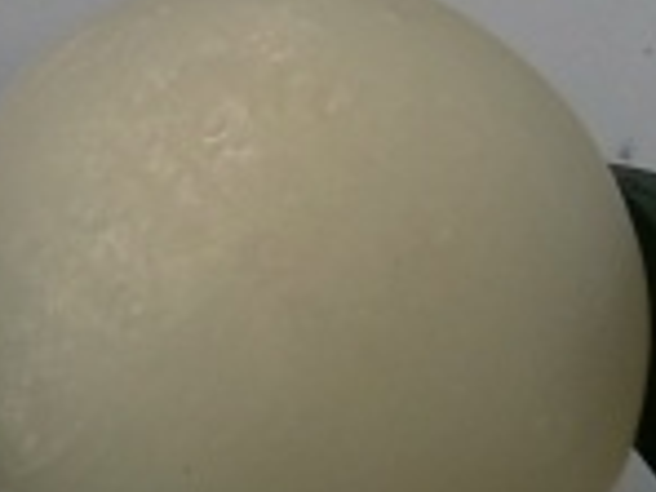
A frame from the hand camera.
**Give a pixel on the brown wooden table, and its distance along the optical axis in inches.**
not in frame

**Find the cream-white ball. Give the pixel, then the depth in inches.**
(x=281, y=325), 2.9 inches

